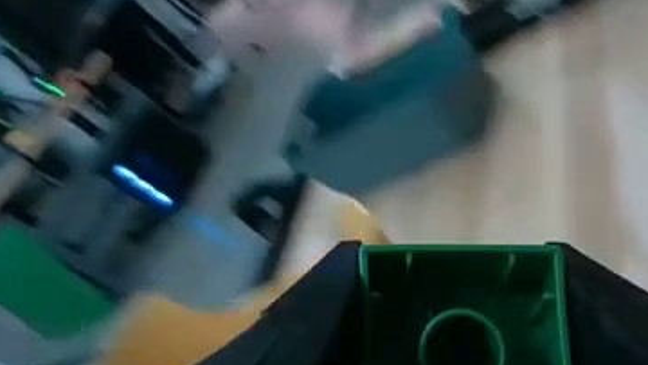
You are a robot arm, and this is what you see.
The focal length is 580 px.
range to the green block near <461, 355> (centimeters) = 9.0
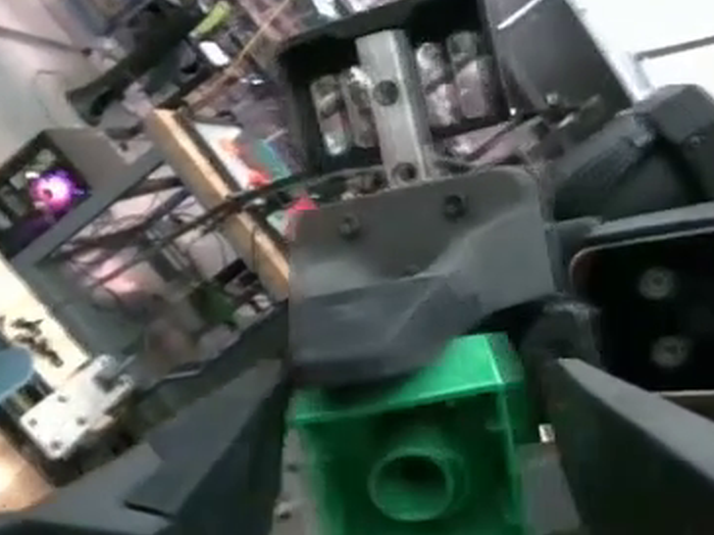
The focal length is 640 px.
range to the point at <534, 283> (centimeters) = 13.7
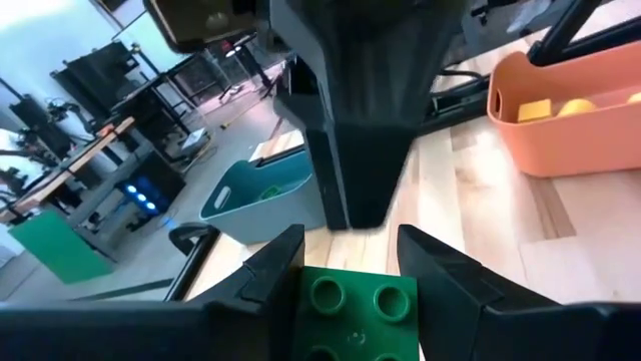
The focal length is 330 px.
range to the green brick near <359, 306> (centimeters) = 8.3
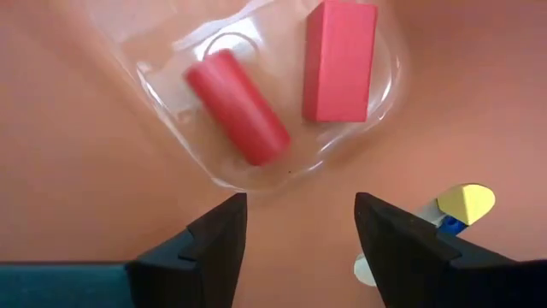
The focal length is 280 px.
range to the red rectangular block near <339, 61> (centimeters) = 14.5
